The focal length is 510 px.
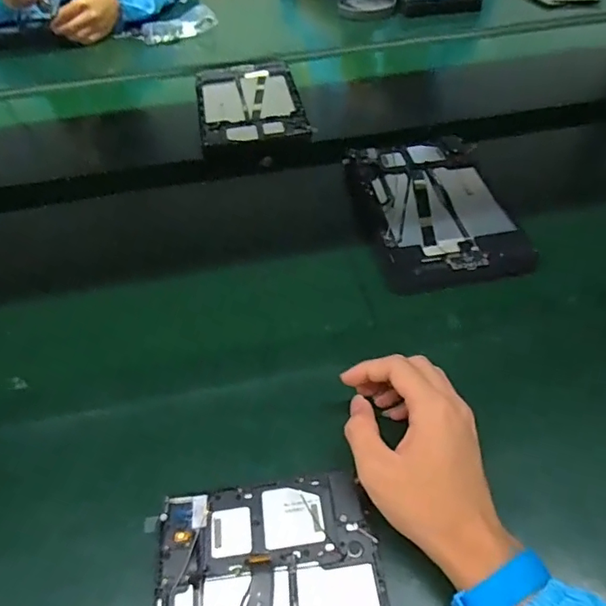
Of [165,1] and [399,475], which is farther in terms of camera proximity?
[165,1]

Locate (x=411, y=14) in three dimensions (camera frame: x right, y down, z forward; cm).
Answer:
(22.3, -59.3, 104.7)

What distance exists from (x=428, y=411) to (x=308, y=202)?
0.411 metres

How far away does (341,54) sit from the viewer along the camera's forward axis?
1061 millimetres

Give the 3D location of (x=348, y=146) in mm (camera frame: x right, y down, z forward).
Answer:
(60, -206, 671)

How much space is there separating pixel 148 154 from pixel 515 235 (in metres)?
0.910

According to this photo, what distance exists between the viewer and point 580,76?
1.110 metres

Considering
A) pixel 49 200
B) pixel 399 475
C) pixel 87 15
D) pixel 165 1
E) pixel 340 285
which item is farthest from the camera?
pixel 165 1

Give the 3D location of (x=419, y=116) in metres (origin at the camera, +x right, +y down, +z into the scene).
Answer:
(0.275, -0.440, 1.202)

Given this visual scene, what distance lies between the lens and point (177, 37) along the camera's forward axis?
1.015 metres

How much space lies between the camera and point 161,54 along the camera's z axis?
1.008 metres

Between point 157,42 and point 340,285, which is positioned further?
point 157,42

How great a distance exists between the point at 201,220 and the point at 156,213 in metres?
0.060

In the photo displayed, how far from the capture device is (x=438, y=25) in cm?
108.0

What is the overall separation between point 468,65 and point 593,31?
0.247 metres

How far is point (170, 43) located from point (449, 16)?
578 mm

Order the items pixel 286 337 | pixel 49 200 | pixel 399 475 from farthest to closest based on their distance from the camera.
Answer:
1. pixel 49 200
2. pixel 286 337
3. pixel 399 475

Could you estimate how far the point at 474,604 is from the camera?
0.977 ft

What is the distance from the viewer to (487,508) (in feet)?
1.063

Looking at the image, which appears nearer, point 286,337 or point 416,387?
point 416,387

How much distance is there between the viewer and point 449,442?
13.05 inches

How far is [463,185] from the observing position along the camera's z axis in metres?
0.605

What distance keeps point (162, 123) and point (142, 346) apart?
0.747 m
